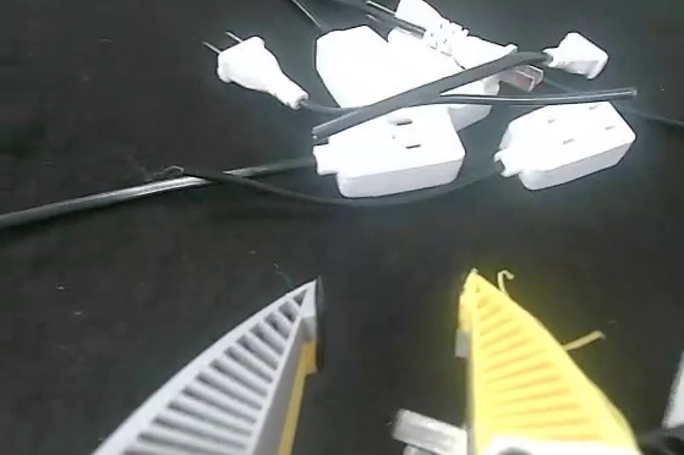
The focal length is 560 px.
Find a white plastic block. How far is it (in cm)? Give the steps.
Position in the image: (556, 144)
Opposite edges: (502, 162), (624, 121)
Size in the image = √((624 − 502)² + (162 − 121)²) = 129 px
Actual size ≈ 5.6 cm
Depth = focal length × actual size ÷ size in the image = 560 × 5.6 ÷ 129 = 24.3 cm
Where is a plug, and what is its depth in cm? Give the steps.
Position in the image: (249, 65)
Opposite edges: (249, 88), (265, 46)
Size in the image = √((265 − 249)² + (88 − 46)²) = 45 px
Actual size ≈ 2.0 cm
Depth = focal length × actual size ÷ size in the image = 560 × 2.0 ÷ 45 = 24.9 cm
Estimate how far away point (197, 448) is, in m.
0.079
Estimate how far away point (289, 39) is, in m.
0.260
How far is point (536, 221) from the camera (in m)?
0.227
